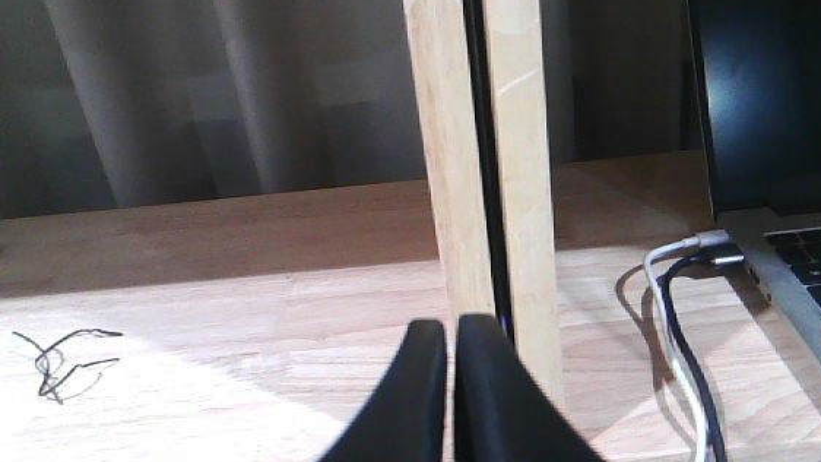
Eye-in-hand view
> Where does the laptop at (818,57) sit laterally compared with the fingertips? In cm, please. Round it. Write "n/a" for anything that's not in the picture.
Right 23cm
